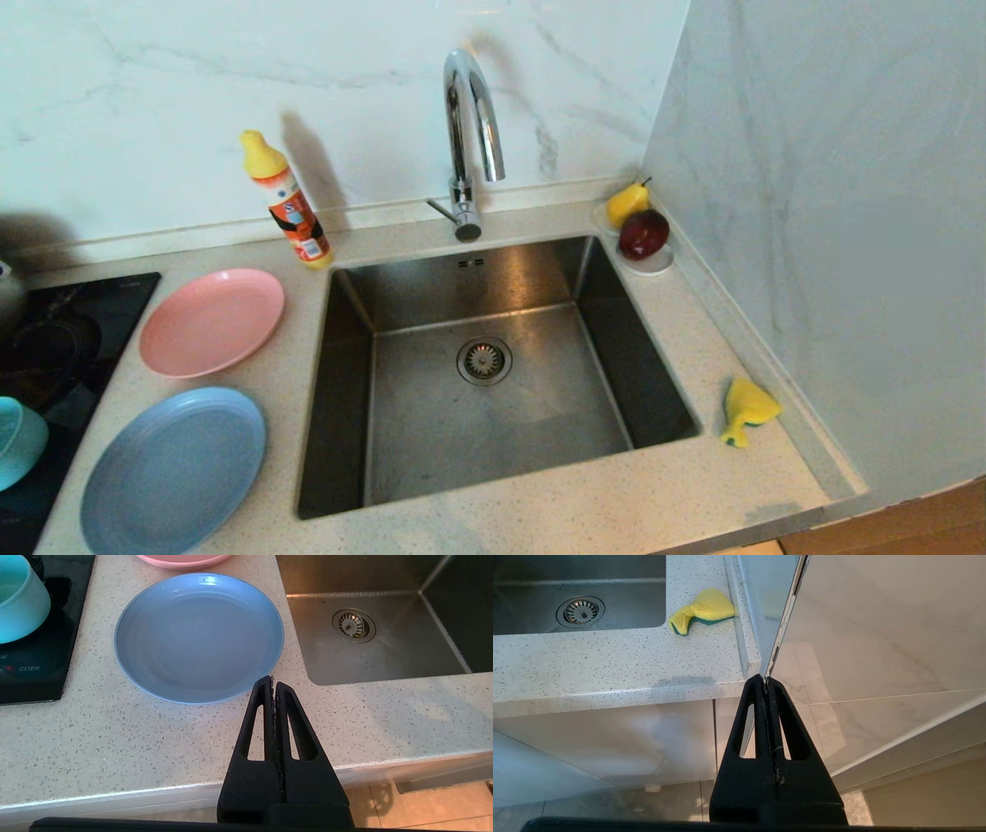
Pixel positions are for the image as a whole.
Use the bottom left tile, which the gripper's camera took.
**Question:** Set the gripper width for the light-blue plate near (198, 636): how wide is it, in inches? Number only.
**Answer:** 7.6

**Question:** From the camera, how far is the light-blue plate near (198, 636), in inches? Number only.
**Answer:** 12.3

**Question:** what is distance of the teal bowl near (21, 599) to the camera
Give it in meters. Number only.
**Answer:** 0.264

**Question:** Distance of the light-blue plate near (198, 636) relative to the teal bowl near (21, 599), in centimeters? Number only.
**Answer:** 18.7

